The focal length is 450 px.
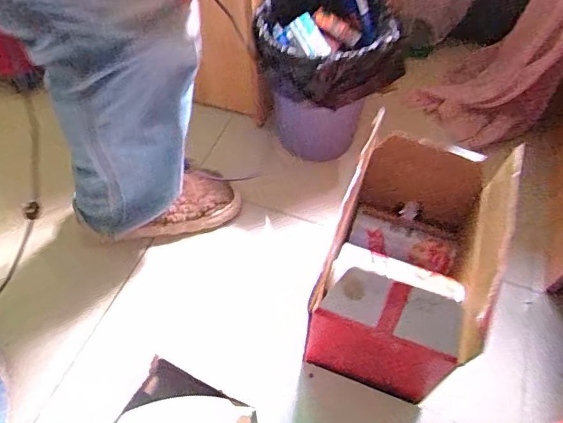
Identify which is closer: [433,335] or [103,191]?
[433,335]

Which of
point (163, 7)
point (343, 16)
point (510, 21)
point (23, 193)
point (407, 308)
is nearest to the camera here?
point (407, 308)

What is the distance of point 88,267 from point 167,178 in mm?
756

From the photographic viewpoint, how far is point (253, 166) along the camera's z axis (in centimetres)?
94.5

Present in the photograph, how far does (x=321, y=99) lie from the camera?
0.702 metres

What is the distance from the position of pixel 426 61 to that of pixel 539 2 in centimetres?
30.0

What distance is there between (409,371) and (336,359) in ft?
0.247

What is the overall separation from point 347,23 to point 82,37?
46.5 centimetres

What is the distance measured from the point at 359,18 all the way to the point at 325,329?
21.20 inches

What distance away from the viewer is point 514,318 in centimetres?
69.2

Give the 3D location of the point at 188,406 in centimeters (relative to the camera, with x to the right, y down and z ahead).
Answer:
(-7.6, 15.9, 36.9)

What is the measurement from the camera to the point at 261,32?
0.683 metres

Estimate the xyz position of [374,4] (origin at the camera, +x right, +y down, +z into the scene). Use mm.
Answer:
(151, -336, 733)

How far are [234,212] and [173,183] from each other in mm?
175

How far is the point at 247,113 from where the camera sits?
3.068 ft

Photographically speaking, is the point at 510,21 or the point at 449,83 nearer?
the point at 510,21

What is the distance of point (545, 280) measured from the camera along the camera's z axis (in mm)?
651

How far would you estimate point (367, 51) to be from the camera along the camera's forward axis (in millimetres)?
662

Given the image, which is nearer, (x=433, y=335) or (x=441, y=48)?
(x=433, y=335)

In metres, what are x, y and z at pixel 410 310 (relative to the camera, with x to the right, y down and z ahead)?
(0.101, 0.077, 0.353)

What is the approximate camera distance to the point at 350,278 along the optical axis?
1.167 ft

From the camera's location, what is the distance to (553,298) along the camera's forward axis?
646mm

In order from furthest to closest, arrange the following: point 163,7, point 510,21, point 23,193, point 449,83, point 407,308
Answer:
1. point 23,193
2. point 449,83
3. point 510,21
4. point 163,7
5. point 407,308
